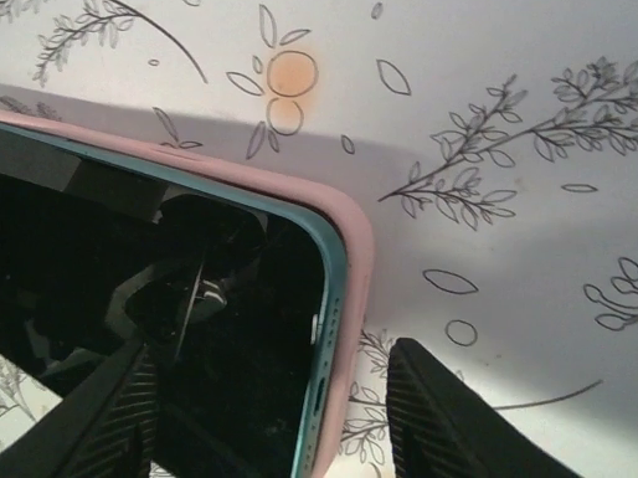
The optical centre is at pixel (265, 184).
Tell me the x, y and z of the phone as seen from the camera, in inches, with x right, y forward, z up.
(0.1, 4.4, -0.8)

